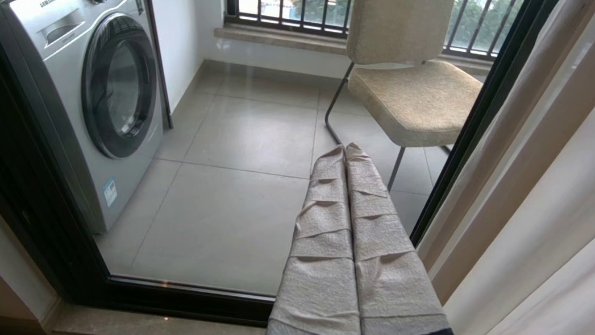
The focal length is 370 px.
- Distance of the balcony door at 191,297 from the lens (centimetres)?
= 112.3
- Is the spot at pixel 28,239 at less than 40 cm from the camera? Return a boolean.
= False
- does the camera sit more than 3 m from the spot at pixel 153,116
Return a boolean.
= False
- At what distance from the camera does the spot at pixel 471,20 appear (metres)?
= 1.914
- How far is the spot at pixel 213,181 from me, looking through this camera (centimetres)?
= 159.3
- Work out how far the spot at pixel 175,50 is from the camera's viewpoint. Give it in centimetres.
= 173.6
